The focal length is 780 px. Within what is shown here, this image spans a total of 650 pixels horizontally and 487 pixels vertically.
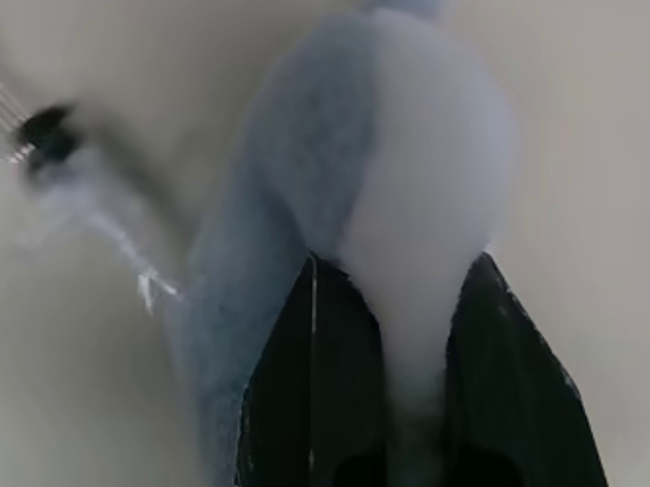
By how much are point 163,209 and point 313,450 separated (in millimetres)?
74

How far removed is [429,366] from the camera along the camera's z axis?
0.322ft

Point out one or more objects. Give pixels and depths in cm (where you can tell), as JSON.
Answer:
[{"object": "white fluffy ball", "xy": [397, 163], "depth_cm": 10.8}, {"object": "thin chain", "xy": [4, 105]}]

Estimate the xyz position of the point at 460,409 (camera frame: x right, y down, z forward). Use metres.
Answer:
(0.015, 0.018, 0.087)

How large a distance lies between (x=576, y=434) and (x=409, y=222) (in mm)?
36

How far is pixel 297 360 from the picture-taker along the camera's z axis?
0.309 feet

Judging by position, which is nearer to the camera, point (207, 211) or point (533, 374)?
point (533, 374)

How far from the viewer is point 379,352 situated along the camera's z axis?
0.096 meters

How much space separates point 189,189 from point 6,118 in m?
0.034

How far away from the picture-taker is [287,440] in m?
0.084

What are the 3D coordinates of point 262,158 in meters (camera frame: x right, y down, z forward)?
(-0.010, -0.014, 0.124)

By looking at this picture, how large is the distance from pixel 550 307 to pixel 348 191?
9.0 cm

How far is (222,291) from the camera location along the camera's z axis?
5.19 inches

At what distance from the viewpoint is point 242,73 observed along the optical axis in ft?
0.488

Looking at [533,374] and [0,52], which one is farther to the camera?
[0,52]

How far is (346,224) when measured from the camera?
0.108 m

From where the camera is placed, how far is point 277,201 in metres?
0.122
